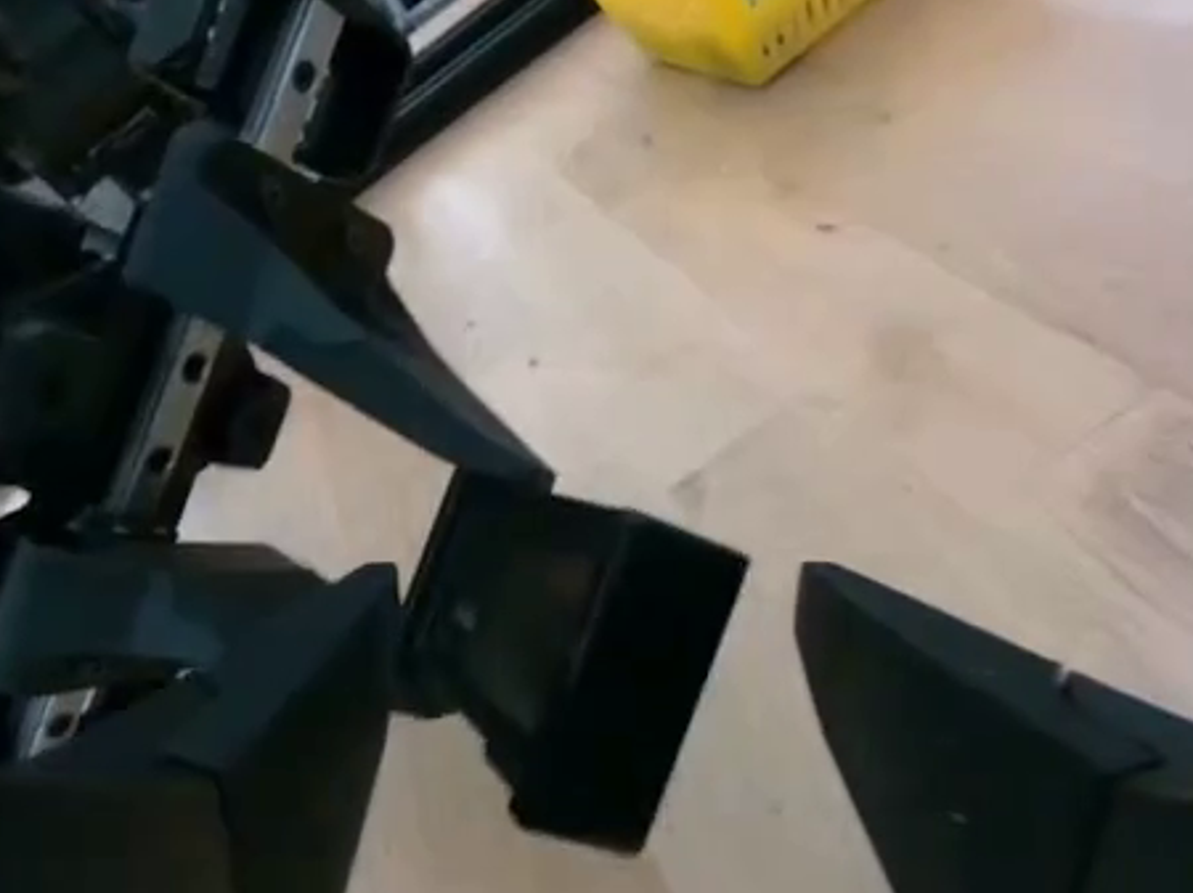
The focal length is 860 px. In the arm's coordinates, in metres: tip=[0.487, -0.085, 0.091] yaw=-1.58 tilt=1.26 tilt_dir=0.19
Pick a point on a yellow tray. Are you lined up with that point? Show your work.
Yellow tray: pixel (725, 19)
Spot straight below the gripper: (594, 597)
Offset right in the image ≈ 0.055 m
Offset up in the image ≈ 0.269 m
Image right, in the arm's axes = (cos(yaw), sin(yaw)) = (cos(-1.58), sin(-1.58)) = (-0.009, -1.000)
Image up, in the arm's axes = (-sin(yaw), cos(yaw)) = (1.000, -0.009)
Move = offset right × image right + offset up × image up = 0.055 × (-0.009, -1.000) + 0.269 × (1.000, -0.009) = (0.269, -0.057) m
Goal = tip + move = (0.487, -0.085) + (0.269, -0.057) = (0.756, -0.142) m
Distance to move = √(0.269² + (-0.057)²) = 0.275 m
Lined up (within 0.02 m)? 0.275 ≥ 0.02, so no
